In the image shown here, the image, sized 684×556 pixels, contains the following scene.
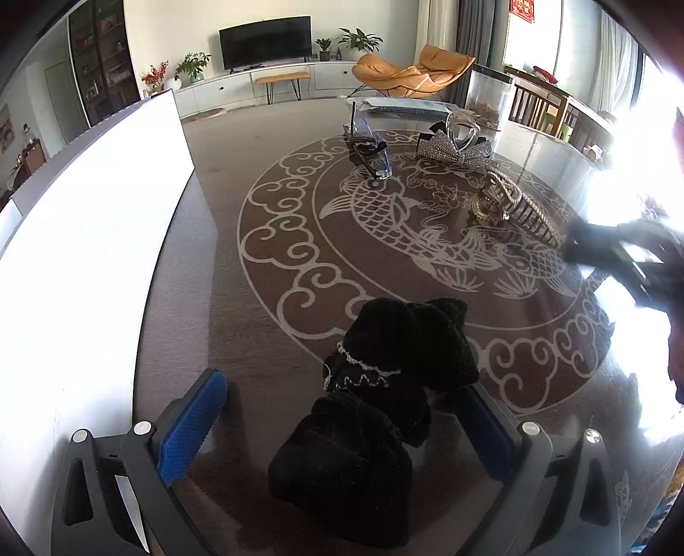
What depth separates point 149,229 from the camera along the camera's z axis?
151 mm

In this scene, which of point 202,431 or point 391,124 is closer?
point 202,431

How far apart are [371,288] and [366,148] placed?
6.32 inches

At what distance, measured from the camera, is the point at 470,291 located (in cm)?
14.4

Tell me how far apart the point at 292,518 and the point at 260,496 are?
1.7cm

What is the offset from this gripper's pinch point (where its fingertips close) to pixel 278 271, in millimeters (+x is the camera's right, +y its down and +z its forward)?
(-33, -50, 22)

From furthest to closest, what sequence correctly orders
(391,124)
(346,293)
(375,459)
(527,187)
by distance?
(391,124), (527,187), (346,293), (375,459)

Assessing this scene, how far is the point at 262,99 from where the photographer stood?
1.997 metres

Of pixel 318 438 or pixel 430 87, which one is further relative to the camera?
pixel 430 87

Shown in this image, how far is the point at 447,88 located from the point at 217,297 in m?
2.965

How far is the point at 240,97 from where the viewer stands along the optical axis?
6.350 ft

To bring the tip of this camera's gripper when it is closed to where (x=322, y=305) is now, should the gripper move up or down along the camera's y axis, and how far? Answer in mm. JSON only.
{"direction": "up", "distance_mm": 30}

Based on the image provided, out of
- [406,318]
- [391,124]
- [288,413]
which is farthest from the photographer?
[391,124]

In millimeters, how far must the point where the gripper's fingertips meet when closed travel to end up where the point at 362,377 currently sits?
47

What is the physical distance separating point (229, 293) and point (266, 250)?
0.122ft

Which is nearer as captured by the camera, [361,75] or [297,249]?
[297,249]

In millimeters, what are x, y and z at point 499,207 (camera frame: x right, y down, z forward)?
(138, -75, 181)

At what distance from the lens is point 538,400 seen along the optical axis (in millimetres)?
104

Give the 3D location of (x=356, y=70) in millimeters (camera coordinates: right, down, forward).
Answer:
(162, -1707, 1439)

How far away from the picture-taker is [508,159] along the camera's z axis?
0.268m

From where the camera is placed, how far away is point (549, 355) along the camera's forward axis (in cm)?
11.8

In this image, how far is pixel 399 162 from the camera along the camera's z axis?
0.232 m

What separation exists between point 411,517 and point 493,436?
0.054 meters

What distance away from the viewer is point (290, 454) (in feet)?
0.213

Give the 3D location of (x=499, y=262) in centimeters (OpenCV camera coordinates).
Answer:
(11.5, -2.4, 15.8)

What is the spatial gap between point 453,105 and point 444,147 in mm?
306

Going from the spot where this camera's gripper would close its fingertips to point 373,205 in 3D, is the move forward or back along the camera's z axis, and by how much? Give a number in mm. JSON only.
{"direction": "forward", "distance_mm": 58}
